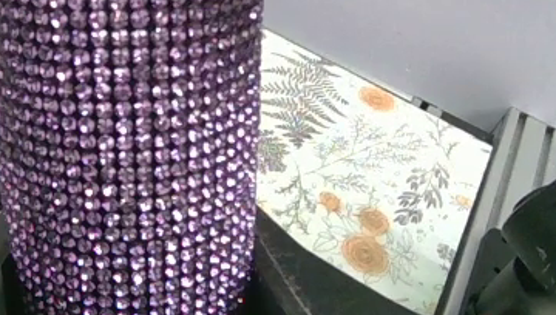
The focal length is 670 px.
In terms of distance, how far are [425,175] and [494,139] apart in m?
0.140

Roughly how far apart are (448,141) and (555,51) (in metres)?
0.150

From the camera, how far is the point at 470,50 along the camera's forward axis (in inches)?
30.49

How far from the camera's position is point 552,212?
0.464 metres

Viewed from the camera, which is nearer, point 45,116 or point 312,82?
point 45,116

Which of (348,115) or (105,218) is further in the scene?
(348,115)

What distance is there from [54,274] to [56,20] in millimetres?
36

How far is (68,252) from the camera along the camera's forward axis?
3.42 inches

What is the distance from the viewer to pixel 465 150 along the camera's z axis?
71.0 cm

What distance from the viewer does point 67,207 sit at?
84 mm

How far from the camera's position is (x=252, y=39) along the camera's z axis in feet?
0.289

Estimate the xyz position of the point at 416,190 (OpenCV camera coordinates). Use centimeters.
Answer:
(12.2, 2.9, 64.2)

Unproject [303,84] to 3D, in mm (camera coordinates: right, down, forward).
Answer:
(24, -77, 705)

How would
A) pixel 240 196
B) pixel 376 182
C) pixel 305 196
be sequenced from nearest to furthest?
pixel 240 196, pixel 305 196, pixel 376 182

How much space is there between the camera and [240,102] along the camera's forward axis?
0.290 feet

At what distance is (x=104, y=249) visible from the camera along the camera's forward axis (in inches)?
3.39

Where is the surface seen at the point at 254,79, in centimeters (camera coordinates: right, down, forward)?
(-0.4, -1.1, 9.1)

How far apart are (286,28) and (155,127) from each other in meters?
0.775

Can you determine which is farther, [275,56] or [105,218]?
[275,56]

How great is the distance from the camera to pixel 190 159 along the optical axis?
85mm

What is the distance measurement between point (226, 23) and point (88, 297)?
4.1 cm

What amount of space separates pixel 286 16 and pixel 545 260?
18.40 inches

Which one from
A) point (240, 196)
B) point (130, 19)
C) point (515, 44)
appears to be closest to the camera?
point (130, 19)
